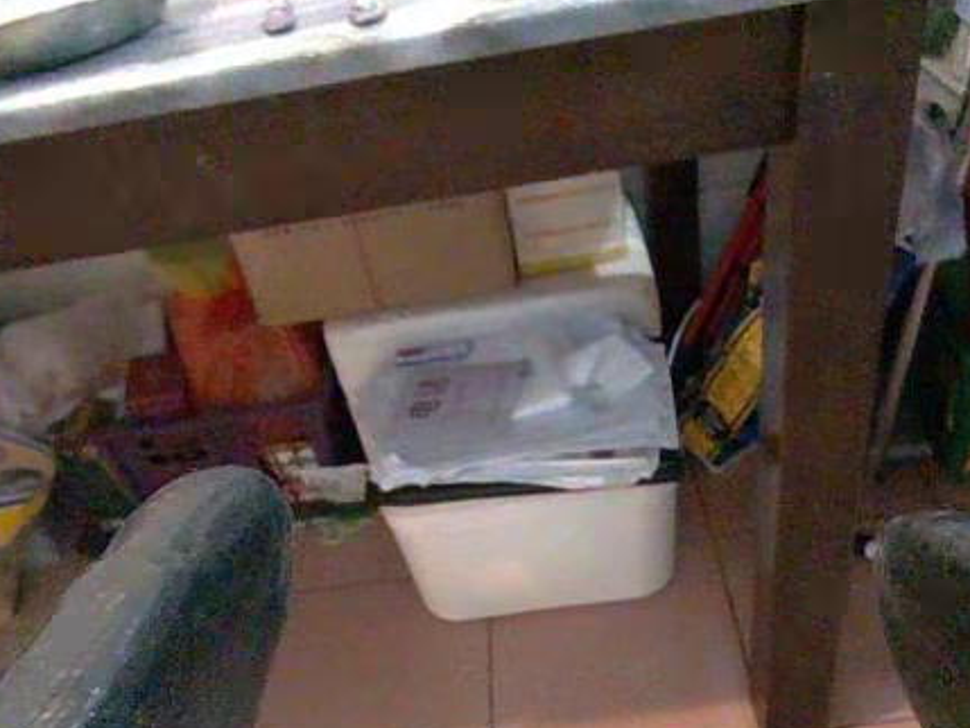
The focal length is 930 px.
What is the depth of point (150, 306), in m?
1.22
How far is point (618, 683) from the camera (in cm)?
98.1
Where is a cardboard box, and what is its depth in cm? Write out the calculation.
Position in the image: (423, 254)
Edge pixels: (247, 282), (509, 240)
Size in the image = sqrt((509 - 247)^2 + (282 - 240)^2) = 265 px
Physical size ≈ 29.4 cm
Depth = focal length * physical size / size in the image = 930 * 29.4 / 265 = 103.2 cm
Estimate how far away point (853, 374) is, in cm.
60.8
